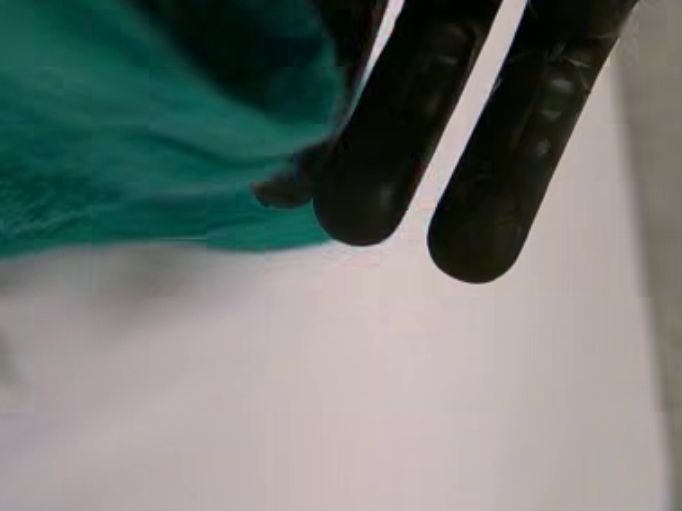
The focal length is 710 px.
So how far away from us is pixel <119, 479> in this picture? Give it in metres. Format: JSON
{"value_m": 0.224}

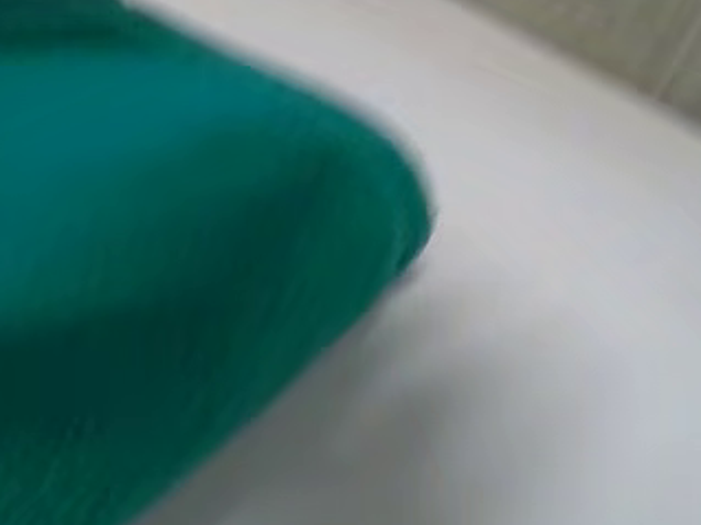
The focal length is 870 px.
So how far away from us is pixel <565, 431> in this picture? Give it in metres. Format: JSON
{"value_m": 0.281}

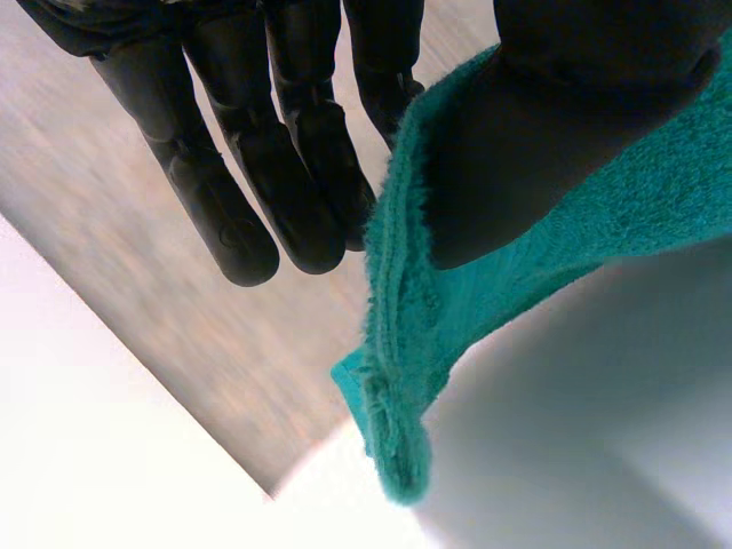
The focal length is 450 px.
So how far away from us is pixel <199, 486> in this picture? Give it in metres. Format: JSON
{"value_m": 0.502}

